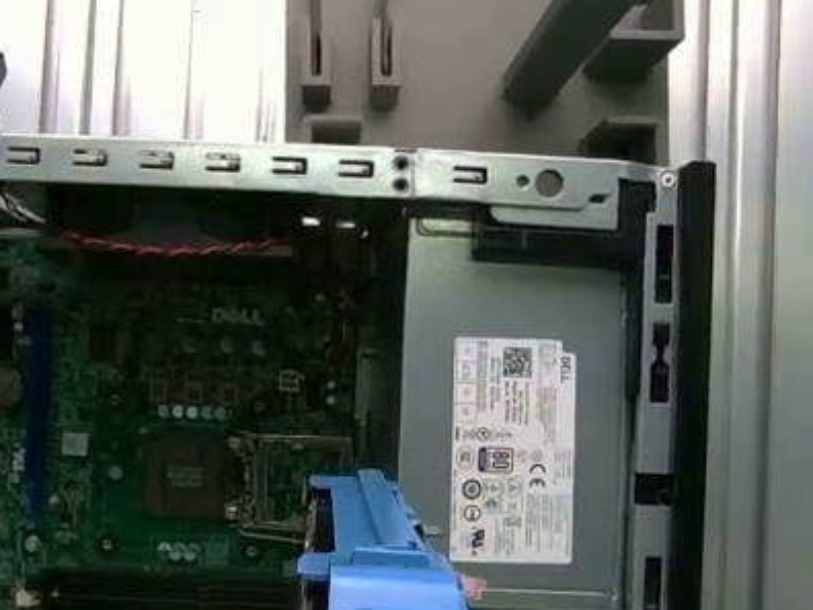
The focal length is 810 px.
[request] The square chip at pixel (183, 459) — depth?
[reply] 0.419 meters
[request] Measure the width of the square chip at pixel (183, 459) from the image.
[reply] 0.040 meters
